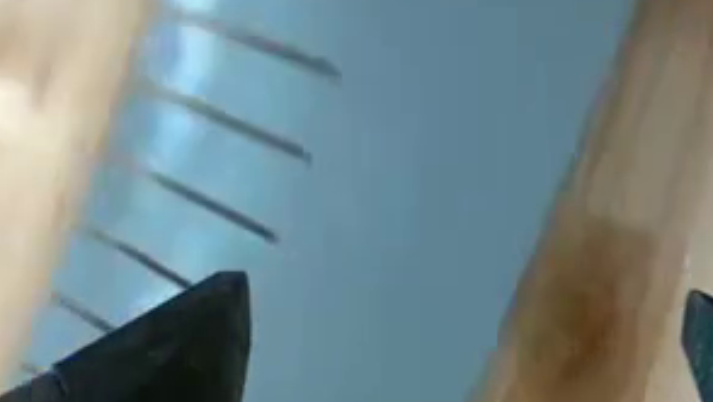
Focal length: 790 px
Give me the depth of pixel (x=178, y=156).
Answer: ~32.6 centimetres
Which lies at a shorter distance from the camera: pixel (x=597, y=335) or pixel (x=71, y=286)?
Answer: pixel (x=597, y=335)
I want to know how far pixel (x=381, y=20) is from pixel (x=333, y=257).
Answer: ~9.1 centimetres
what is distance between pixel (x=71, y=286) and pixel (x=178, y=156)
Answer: ~7.2 centimetres
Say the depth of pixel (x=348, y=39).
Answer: ~29.9 centimetres
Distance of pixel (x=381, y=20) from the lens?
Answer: ~29.3 centimetres
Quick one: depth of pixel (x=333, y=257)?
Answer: ~29.7 centimetres
